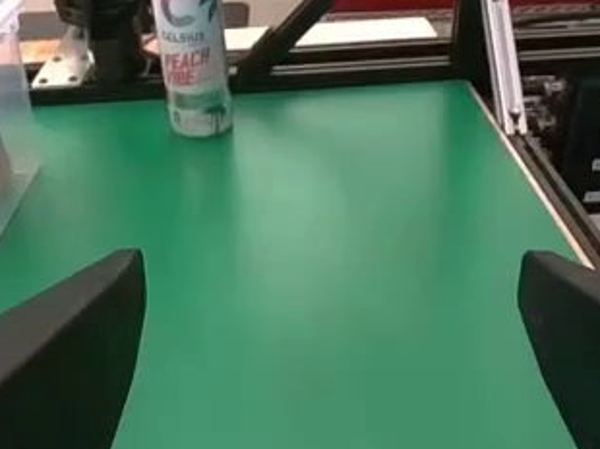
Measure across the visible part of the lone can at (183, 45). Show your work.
True size: about 5.6 cm
Edges: (160, 48), (225, 40)
Size in the image = sqrt((225 - 160)^2 + (48 - 40)^2) = 65 px
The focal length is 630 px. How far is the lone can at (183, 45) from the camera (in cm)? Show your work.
Depth = focal length * true size / size in the image = 630 * 5.6 / 65 = 54.3 cm
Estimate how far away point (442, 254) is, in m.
0.44
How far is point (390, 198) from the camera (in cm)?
49.4
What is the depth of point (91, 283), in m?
0.09
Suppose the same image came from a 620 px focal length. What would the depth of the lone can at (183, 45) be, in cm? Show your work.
Depth = focal length * true size / size in the image = 620 * 5.6 / 65 = 53.4 cm
